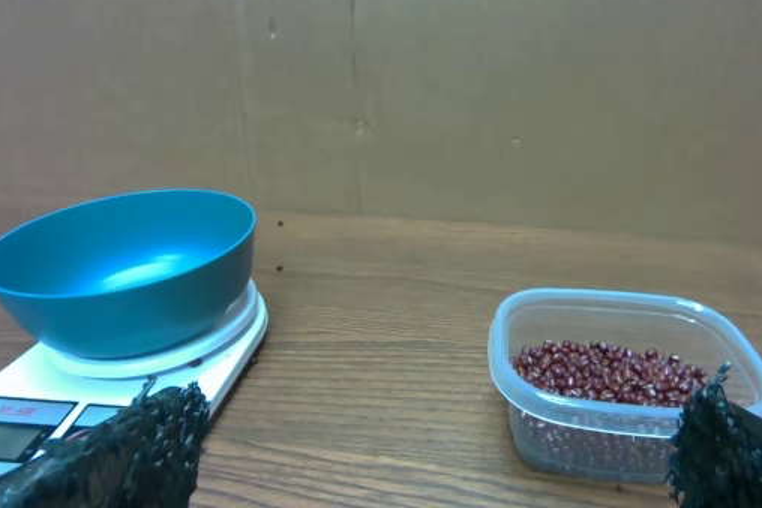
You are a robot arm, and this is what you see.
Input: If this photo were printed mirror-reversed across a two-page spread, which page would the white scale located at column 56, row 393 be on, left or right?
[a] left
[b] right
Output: [b]
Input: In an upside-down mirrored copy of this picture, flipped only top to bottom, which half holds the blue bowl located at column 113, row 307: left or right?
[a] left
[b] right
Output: [a]
